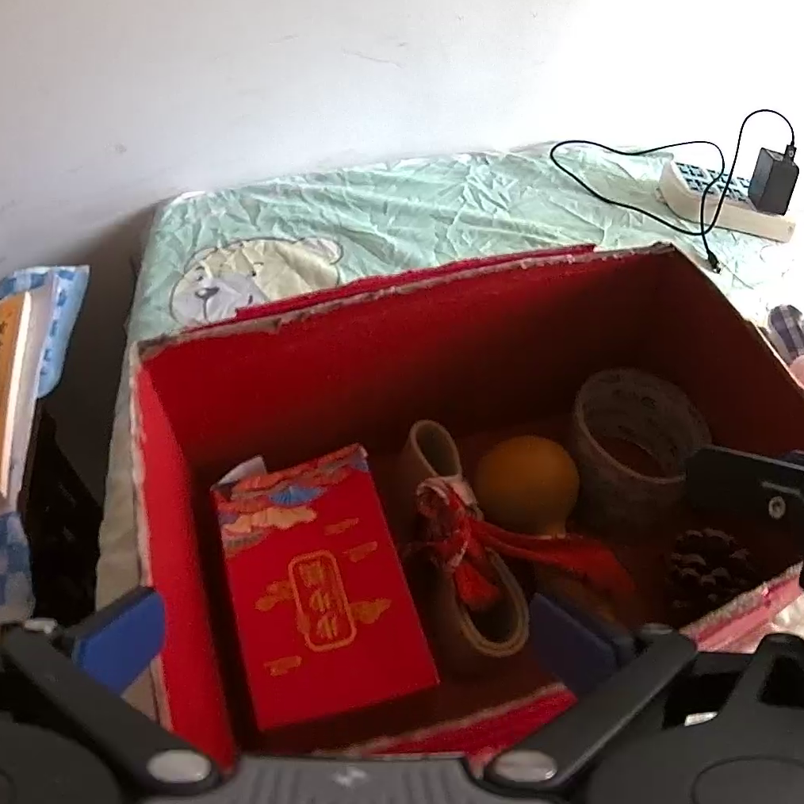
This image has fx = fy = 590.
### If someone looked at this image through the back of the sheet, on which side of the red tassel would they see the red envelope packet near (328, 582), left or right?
Right.

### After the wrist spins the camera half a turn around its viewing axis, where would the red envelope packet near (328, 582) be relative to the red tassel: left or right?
Right.

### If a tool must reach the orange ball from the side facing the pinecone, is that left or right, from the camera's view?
Right.

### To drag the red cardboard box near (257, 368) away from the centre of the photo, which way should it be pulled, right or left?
Left.

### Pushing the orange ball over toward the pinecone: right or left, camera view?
Right.

